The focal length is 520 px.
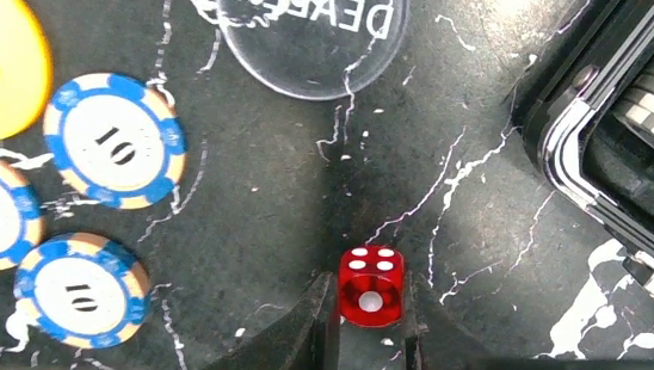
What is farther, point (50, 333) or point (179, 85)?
point (50, 333)

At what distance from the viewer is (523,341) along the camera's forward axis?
0.166 meters

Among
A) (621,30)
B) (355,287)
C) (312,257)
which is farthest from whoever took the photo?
(312,257)

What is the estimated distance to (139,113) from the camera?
0.157m

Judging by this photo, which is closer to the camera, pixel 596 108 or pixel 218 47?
pixel 596 108

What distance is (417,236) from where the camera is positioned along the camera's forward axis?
0.522 feet

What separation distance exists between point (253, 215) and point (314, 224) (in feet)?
0.062

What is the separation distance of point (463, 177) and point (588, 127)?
4.7 centimetres

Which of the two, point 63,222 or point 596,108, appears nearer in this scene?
point 596,108

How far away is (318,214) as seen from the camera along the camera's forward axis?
161mm

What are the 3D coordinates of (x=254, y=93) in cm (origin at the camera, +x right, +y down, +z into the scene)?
(-2.0, -2.5, 15.2)

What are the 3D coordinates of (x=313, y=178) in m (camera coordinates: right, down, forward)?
(-0.004, -0.002, 0.158)

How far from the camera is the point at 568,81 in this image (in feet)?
0.381

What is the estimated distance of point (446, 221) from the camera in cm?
15.6

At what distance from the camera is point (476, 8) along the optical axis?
13.6cm

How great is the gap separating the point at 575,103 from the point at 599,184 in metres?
0.020

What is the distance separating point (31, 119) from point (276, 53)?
7.4cm

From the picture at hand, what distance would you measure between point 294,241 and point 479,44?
80 millimetres

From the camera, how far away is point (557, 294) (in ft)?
0.519

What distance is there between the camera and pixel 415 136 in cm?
14.9

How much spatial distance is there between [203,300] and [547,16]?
0.136m

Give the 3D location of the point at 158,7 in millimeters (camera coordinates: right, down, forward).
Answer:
(-44, -47, 148)

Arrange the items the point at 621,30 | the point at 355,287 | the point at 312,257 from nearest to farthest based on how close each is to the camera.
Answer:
1. the point at 621,30
2. the point at 355,287
3. the point at 312,257
